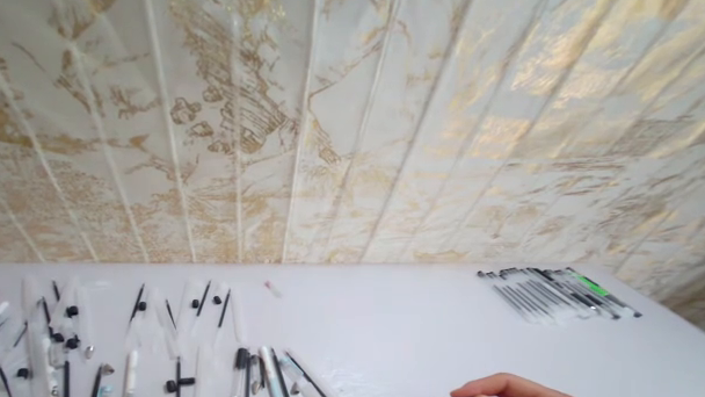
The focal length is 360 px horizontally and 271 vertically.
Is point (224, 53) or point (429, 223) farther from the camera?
point (429, 223)

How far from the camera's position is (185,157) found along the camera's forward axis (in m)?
0.404

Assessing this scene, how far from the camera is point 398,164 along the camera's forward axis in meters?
0.479

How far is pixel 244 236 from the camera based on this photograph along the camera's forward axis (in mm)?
490

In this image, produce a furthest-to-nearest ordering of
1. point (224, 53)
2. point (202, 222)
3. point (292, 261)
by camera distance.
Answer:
point (292, 261), point (202, 222), point (224, 53)

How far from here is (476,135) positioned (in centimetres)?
48.6

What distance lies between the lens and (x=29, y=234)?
0.410m

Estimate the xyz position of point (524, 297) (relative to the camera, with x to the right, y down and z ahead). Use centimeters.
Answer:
(27.0, 20.6, 58.4)

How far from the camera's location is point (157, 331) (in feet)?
1.139

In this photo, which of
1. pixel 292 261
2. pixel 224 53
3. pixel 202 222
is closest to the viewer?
pixel 224 53

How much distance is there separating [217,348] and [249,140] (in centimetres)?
29.9

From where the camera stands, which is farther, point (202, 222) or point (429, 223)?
point (429, 223)

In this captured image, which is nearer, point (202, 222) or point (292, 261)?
point (202, 222)

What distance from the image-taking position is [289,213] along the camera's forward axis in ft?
1.577

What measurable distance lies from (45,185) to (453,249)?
0.581 metres

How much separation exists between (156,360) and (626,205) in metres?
0.764

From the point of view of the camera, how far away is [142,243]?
0.459m

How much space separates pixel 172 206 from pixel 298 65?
0.774ft

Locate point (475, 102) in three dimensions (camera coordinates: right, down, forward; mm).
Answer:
(122, -122, 458)

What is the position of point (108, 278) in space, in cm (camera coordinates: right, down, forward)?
(-32.2, 13.1, 42.6)

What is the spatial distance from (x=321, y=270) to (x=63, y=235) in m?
0.358

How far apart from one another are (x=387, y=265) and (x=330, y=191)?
0.733 ft

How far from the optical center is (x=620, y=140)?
22.01 inches
